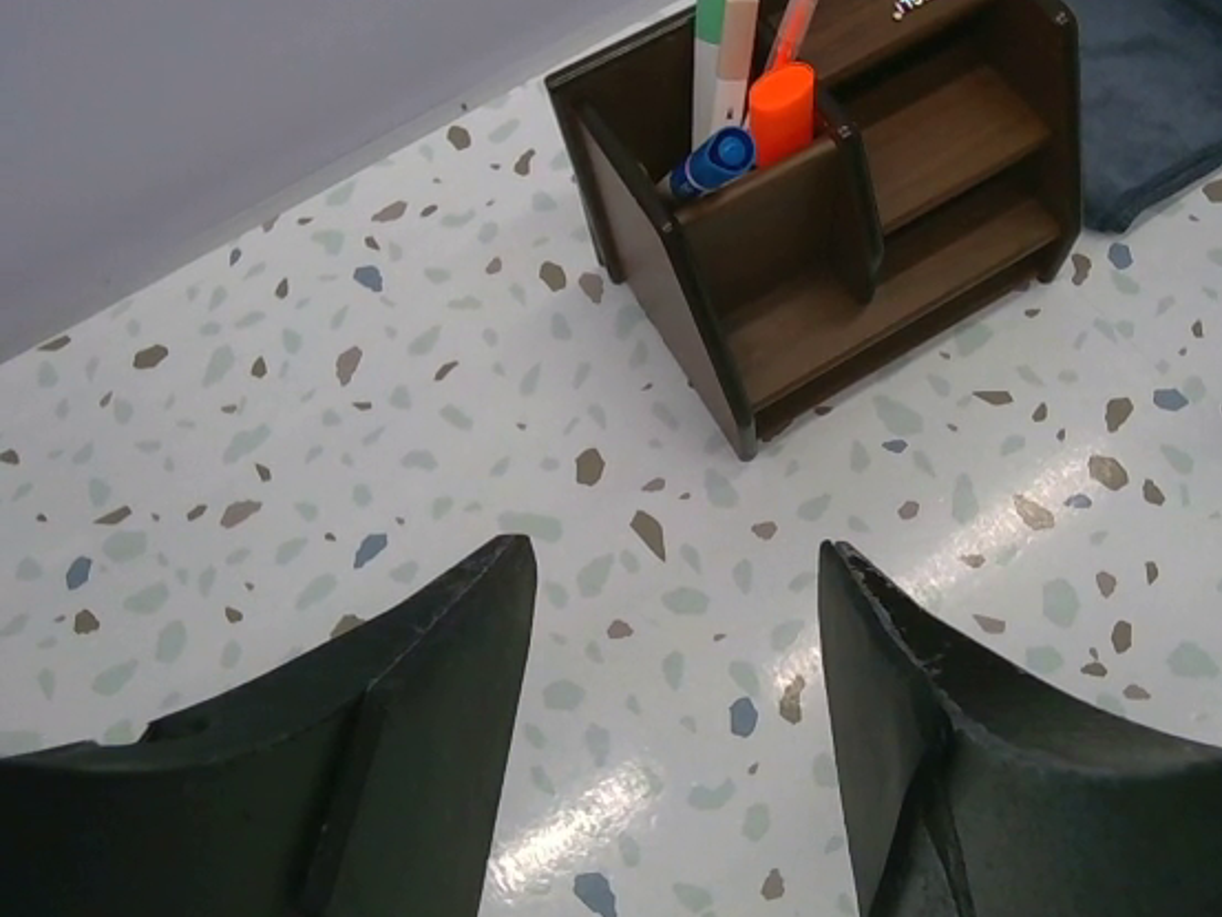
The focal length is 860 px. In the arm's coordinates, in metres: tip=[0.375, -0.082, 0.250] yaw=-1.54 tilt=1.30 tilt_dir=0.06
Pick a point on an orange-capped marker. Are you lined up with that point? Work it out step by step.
Orange-capped marker: at (783, 98)
Where the gripper would land if it went straight down: (759, 720)
Offset right in the image ≈ 0.023 m
Offset up in the image ≈ 0.189 m
Image right, in the arm's axes = (cos(yaw), sin(yaw)) = (cos(-1.54), sin(-1.54)) = (0.031, -1.000)
Image up, in the arm's axes = (-sin(yaw), cos(yaw)) = (1.000, 0.031)
Move = offset right × image right + offset up × image up = 0.023 × (0.031, -1.000) + 0.189 × (1.000, 0.031) = (0.190, -0.017) m
New position = tip + move = (0.375, -0.082) + (0.190, -0.017) = (0.565, -0.099) m
Distance to move = √(0.190² + (-0.017)²) = 0.191 m
Lined up (within 0.02 m)? 0.191 ≥ 0.02, so no
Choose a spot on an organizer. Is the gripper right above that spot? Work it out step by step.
Organizer: at (931, 199)
Where the gripper would land if it went straight down: (759, 720)
Offset right in the image ≈ 0.082 m
Offset up in the image ≈ 0.194 m
Image right, in the arm's axes = (cos(yaw), sin(yaw)) = (cos(-1.54), sin(-1.54)) = (0.031, -1.000)
Image up, in the arm's axes = (-sin(yaw), cos(yaw)) = (1.000, 0.031)
Move = offset right × image right + offset up × image up = 0.082 × (0.031, -1.000) + 0.194 × (1.000, 0.031) = (0.197, -0.076) m
New position = tip + move = (0.375, -0.082) + (0.197, -0.076) = (0.572, -0.158) m
Distance to move = √(0.197² + (-0.076)²) = 0.211 m
Lined up (within 0.02 m)? 0.211 ≥ 0.02, so no
